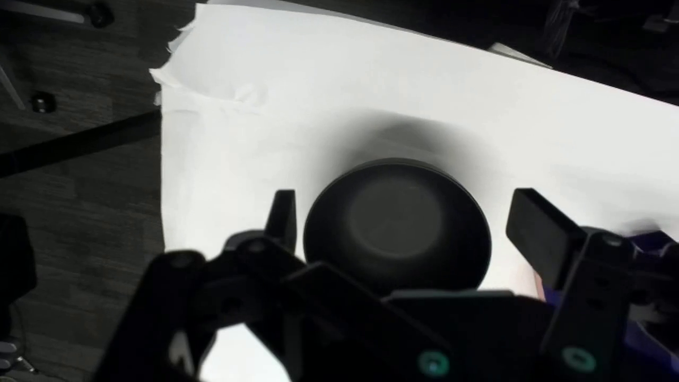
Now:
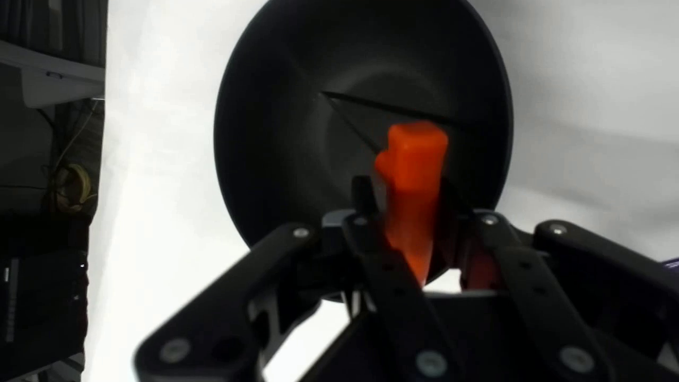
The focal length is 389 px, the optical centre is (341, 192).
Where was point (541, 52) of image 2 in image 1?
[488, 168]
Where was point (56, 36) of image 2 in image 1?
out of view
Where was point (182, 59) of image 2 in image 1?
[198, 158]
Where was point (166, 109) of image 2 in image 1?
[186, 199]
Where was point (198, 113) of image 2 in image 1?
[222, 201]
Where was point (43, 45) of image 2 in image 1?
out of view
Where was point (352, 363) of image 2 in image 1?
on the gripper
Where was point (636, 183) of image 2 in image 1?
hidden
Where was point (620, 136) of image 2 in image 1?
hidden
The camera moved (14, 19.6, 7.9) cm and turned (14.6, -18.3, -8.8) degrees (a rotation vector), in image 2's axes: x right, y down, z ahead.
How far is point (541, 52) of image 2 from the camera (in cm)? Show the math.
In image 1: (488, 168)
Lens distortion: small
Without the rotation = (488, 168) rotated by (-14.6, 18.3, 8.8) degrees = (657, 314)
Shift in y = 314 - 52 = 262 px
Pixels from centre = 314 - 192 = 122 px
Depth = (focal length * move down - pixels from centre * move ahead) / shift = (389 * 19.6 - 122 * 7.9) / 262 = (7624.4 - 963.8) / 262 = 6660.6 / 262 = 25.4 cm
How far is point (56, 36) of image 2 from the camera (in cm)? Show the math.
In image 1: out of view, so can't triangulate
Depth by eye ~ 87.6 cm
